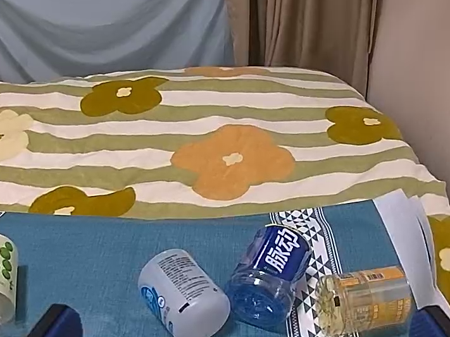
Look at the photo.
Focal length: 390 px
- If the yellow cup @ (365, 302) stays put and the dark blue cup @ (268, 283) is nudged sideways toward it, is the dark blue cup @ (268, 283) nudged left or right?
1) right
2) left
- 1
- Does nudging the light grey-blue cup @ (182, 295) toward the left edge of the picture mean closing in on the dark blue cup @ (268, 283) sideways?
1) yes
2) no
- 2
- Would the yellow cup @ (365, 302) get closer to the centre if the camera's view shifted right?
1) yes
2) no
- 1
